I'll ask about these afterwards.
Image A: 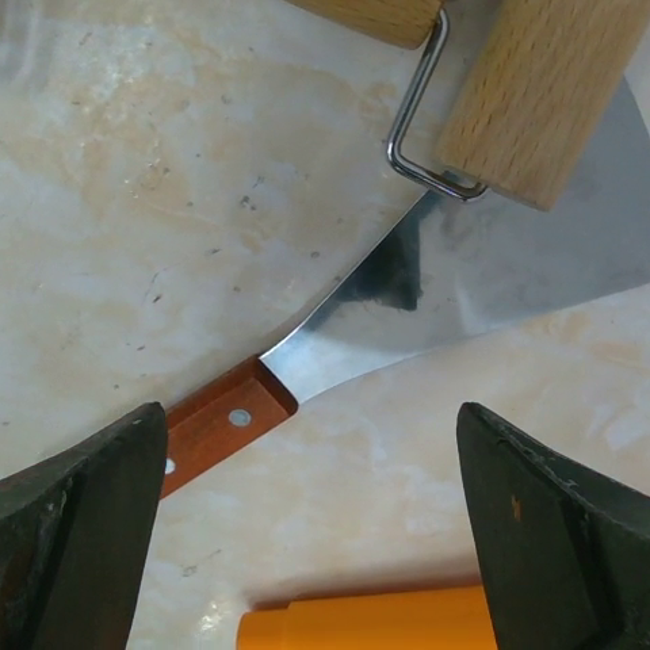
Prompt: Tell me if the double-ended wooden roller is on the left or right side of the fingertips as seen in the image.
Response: right

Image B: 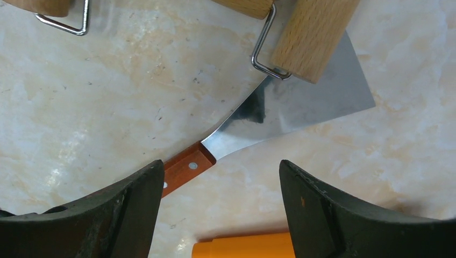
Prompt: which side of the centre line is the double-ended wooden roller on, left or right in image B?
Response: right

